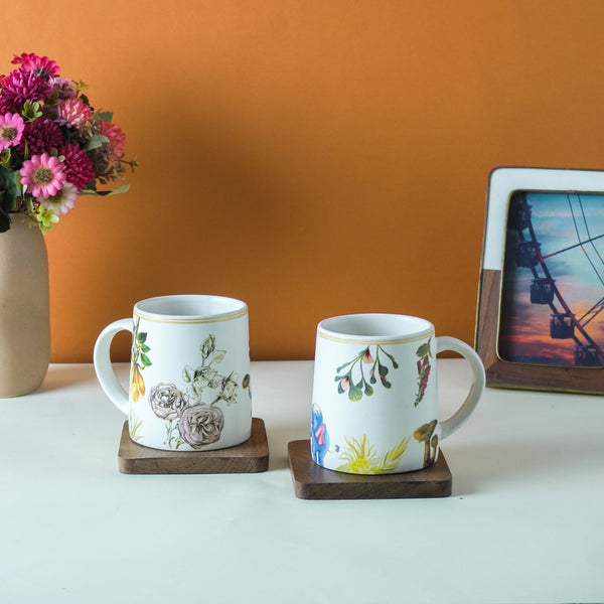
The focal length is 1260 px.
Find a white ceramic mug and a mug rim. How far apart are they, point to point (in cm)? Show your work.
White ceramic mug: pixel (383, 395), depth ≈ 80.3 cm
Mug rim: pixel (383, 335), depth ≈ 85.8 cm
Offset in the image plane ≈ 3.7 cm
Depth offset = 85.8 - 80.3 = 5.5 cm
Straight-line distance = sqrt(offset in the image plane^2 + depth offset^2) = sqrt(3.7^2 + 5.5^2) = 6.6 cm
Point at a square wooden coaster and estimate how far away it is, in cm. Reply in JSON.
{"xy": [364, 484], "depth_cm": 80.9}
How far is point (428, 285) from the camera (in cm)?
113.7
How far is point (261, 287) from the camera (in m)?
1.130
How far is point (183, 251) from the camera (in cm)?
111.6
